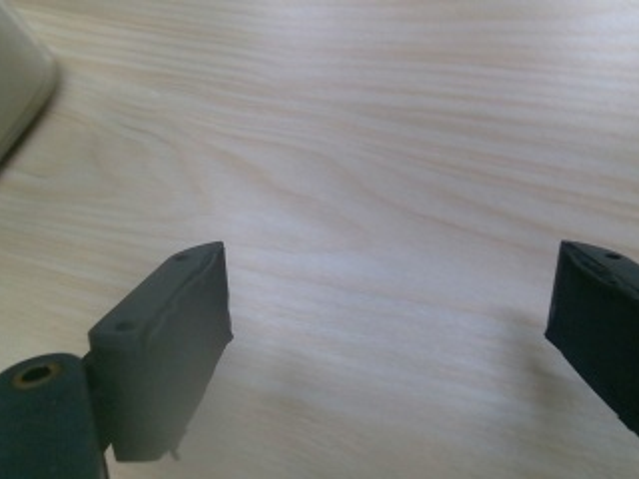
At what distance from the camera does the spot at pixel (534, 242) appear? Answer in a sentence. It's about 125 mm away.
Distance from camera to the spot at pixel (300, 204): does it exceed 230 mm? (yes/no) No.
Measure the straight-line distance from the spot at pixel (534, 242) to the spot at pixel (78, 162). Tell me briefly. About 166 mm apart.
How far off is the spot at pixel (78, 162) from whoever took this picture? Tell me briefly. Roughly 173 mm.
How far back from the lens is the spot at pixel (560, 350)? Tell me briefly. 106 mm or so.
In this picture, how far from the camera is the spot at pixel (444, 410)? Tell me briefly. Around 109 mm.
